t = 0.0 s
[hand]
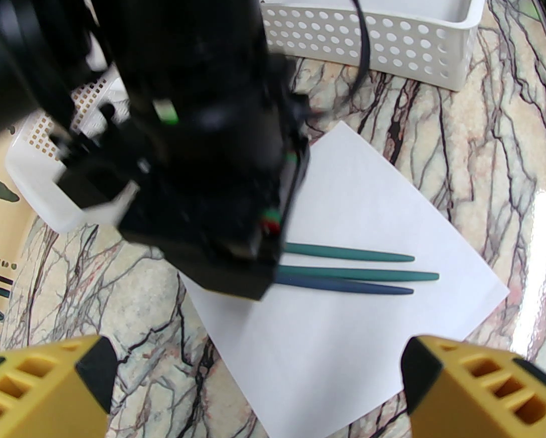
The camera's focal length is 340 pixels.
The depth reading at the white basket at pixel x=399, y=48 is 23 cm.
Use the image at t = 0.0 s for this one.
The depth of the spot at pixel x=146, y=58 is 9 cm.
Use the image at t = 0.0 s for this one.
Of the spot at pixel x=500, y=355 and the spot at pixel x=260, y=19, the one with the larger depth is the spot at pixel x=260, y=19.
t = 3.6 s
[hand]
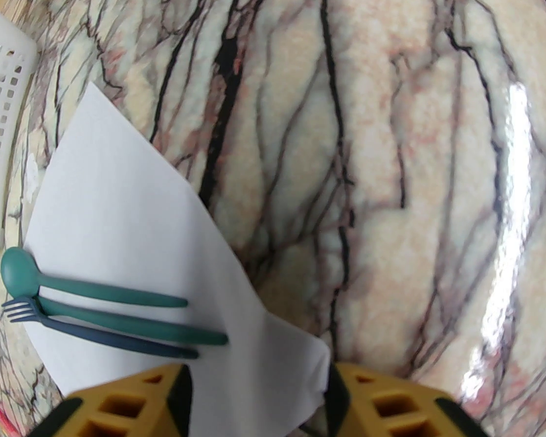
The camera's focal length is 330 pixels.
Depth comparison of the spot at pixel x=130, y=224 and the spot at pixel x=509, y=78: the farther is the spot at pixel x=130, y=224.
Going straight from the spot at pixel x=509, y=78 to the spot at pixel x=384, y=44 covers 5 cm.
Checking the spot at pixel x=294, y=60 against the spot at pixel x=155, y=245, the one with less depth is the spot at pixel x=294, y=60.
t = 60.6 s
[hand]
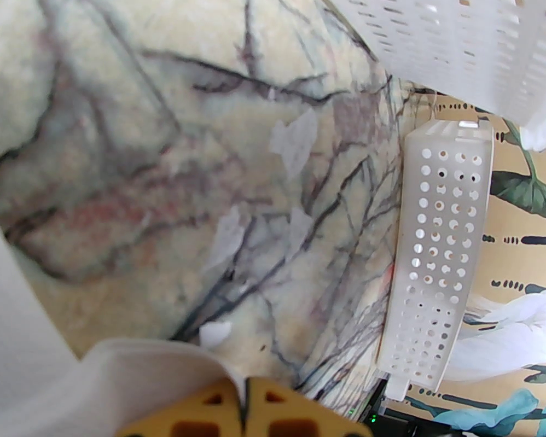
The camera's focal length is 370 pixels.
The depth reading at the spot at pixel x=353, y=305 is 24 cm.
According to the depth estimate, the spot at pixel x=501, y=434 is 59 cm from the camera.
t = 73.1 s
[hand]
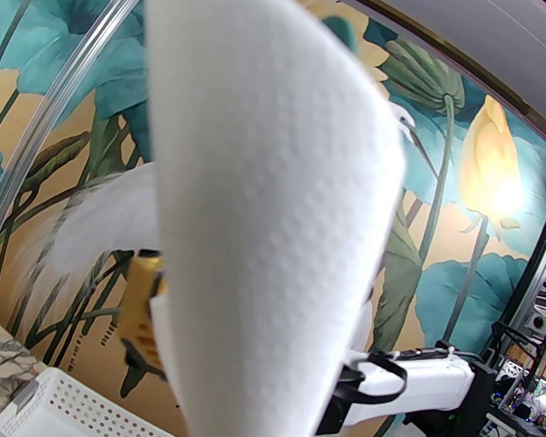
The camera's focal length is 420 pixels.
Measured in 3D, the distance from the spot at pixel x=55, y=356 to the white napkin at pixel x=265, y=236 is 86 cm.
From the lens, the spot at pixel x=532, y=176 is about 73 cm away.
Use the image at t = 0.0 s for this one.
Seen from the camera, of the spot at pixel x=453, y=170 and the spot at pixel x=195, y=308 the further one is the spot at pixel x=195, y=308.
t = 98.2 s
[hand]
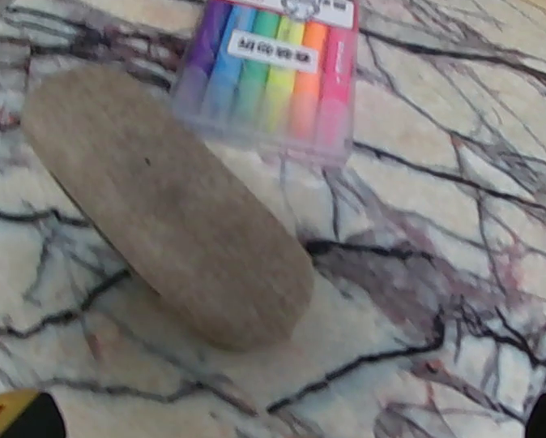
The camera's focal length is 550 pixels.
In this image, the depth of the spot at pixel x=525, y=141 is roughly 32 cm.
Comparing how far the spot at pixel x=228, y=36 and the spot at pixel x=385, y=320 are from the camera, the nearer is the spot at pixel x=385, y=320.
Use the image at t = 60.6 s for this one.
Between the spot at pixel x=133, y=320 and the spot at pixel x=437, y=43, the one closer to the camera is the spot at pixel x=133, y=320.
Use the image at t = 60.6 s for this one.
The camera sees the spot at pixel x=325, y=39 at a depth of 14 cm.
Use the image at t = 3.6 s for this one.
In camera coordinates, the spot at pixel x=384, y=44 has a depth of 10 cm.
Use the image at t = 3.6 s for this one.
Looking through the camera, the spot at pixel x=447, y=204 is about 9 cm away.
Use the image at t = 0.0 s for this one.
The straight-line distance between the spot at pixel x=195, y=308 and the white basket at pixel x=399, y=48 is 28 cm.
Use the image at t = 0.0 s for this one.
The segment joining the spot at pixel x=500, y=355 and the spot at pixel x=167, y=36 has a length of 13 cm.
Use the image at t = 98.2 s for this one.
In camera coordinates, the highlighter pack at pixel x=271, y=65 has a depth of 28 cm.
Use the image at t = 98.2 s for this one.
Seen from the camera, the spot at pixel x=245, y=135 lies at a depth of 27 cm.
